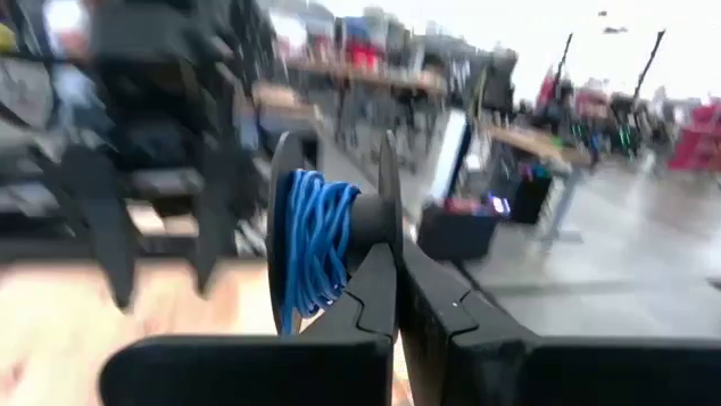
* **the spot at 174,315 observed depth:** 19 in
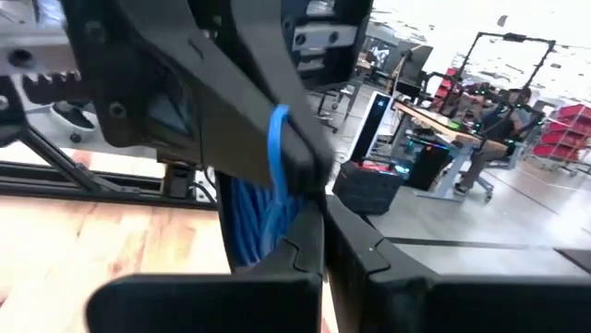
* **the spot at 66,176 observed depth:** 19 in
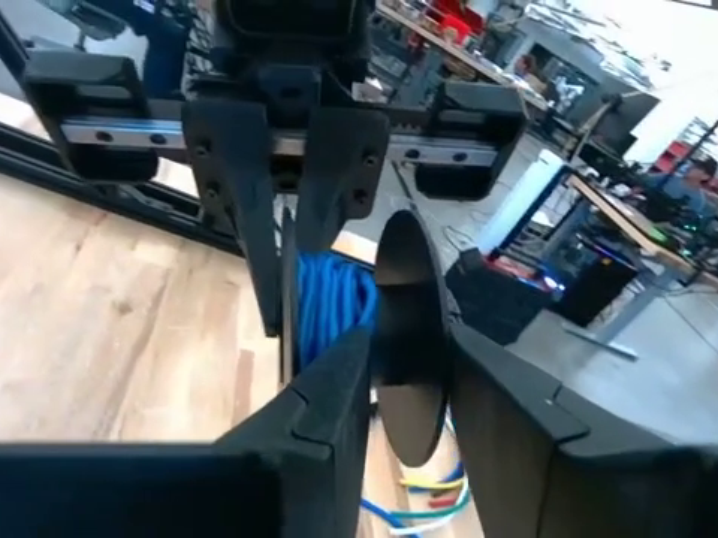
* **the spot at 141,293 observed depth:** 19 in
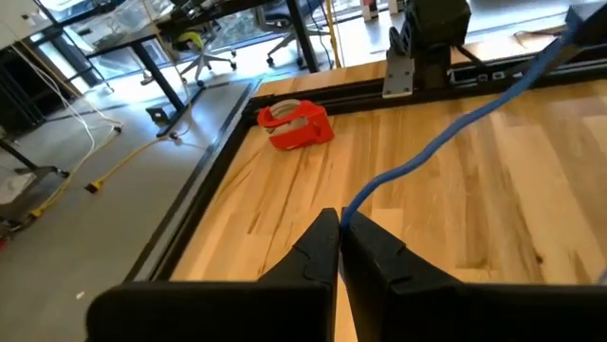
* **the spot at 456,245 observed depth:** 13 in
